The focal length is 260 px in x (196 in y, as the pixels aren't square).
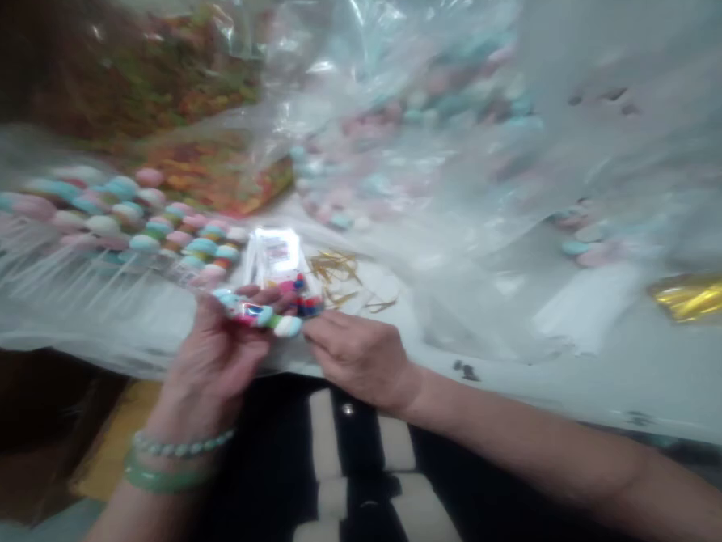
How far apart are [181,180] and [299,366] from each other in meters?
0.370

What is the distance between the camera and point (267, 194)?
1.184 ft

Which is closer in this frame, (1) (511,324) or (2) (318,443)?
(2) (318,443)

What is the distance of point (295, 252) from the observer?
1.117 ft

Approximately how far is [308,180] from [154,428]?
0.371 m

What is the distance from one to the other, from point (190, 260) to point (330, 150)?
0.260m

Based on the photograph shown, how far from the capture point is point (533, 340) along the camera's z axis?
0.325m

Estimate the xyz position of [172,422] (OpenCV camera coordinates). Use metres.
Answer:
(-0.146, 0.154, 0.184)

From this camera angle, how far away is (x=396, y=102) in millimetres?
324

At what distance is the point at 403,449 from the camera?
21.3 cm

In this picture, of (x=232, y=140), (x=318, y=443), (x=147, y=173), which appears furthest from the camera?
(x=232, y=140)

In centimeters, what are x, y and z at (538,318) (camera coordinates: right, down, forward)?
(21.8, 7.8, 33.6)

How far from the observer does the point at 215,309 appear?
0.728 ft

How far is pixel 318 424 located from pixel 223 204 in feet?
1.196

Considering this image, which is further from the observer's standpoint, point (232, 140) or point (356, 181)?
point (232, 140)

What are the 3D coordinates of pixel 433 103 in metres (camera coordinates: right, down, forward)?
(0.088, -0.275, 0.331)

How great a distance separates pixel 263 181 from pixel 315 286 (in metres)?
0.208

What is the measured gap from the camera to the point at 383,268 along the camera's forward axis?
34.6 centimetres

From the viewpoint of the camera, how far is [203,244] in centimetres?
30.8

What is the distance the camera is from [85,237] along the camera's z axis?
256 millimetres

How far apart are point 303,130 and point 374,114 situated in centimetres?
9.3

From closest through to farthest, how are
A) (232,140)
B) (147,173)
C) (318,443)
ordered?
(318,443) → (147,173) → (232,140)
